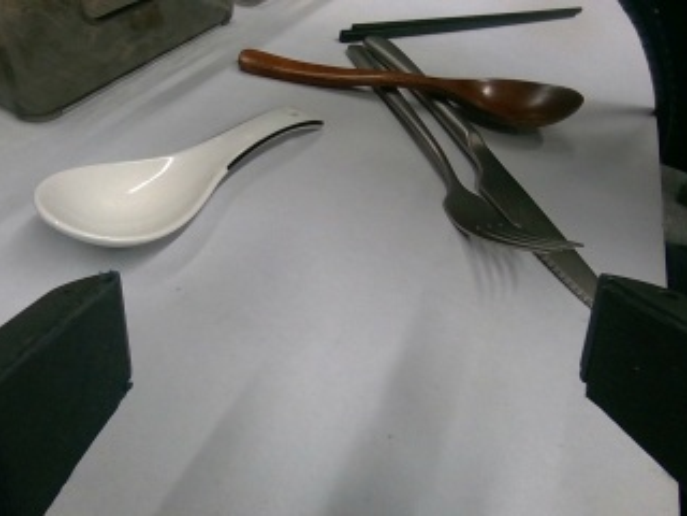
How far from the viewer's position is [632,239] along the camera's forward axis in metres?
0.221

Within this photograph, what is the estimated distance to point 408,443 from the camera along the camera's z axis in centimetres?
13.7

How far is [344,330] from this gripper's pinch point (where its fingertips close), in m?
0.047

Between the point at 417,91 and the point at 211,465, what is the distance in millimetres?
211

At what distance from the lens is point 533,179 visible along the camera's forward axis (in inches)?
9.30

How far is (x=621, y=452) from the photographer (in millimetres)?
151

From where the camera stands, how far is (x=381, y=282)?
17.4cm

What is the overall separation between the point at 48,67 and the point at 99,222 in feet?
0.271

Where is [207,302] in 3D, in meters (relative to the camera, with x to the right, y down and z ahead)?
(-0.045, 0.015, 0.152)

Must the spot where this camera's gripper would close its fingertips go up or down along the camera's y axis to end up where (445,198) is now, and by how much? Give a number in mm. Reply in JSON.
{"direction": "up", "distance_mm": 34}

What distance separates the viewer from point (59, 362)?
61 mm

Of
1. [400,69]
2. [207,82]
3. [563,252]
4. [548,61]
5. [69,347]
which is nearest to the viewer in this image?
[69,347]

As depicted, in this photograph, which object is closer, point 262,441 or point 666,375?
point 666,375

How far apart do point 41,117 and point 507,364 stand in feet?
0.684

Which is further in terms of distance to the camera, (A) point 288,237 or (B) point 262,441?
(A) point 288,237

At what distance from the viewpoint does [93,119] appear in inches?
7.75

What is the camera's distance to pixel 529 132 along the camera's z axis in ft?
0.868

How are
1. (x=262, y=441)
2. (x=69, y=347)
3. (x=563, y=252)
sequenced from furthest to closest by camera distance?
(x=563, y=252) > (x=262, y=441) > (x=69, y=347)

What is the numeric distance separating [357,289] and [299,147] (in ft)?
0.264

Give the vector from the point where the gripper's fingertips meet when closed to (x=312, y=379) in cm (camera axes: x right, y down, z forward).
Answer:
(-1.2, 3.0, 2.9)

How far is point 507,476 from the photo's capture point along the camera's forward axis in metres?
0.138

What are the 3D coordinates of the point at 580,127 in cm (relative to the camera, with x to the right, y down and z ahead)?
(13.8, -7.6, 28.0)

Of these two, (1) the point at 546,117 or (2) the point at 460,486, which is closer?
(2) the point at 460,486

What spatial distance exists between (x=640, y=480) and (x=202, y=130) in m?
0.208

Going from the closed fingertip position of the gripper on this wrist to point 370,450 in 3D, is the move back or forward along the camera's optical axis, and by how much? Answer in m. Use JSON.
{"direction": "forward", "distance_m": 0.020}

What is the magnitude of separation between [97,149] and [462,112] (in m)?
0.184

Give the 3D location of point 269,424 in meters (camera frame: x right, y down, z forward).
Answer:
(-0.021, 0.047, 0.132)
